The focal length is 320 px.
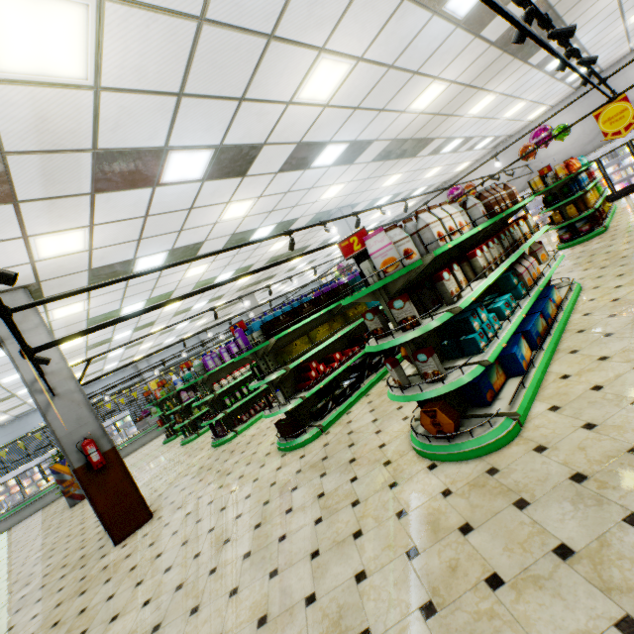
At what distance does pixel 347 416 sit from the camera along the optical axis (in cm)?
584

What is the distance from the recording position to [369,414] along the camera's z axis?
5.37m

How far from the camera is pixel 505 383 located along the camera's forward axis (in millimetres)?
3727

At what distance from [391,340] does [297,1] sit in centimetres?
379

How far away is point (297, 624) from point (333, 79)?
21.4 ft

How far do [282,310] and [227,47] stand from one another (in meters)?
4.45

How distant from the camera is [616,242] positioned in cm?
754

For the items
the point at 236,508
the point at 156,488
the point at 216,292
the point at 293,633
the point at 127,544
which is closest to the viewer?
the point at 293,633

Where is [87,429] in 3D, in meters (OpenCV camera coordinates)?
(-4.27, 2.09, 5.90)

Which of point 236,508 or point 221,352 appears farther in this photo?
point 221,352

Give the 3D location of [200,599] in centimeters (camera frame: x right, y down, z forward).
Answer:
(-116, 281, 315)

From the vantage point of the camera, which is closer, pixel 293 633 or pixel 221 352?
pixel 293 633

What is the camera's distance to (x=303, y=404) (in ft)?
20.6

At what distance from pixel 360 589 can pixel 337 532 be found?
72 cm

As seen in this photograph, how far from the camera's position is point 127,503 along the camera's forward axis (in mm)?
5906

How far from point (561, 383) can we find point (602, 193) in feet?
39.9

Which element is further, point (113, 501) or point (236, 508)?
point (113, 501)

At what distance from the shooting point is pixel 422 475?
320cm

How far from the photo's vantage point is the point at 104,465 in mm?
5758

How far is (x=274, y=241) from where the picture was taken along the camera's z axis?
11742 mm

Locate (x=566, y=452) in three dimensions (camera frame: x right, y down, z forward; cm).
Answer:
(201, 109, 255)

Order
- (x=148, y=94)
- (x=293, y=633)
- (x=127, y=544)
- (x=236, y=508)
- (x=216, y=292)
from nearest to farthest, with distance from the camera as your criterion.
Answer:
(x=293, y=633)
(x=148, y=94)
(x=236, y=508)
(x=127, y=544)
(x=216, y=292)

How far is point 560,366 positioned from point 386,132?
6601mm
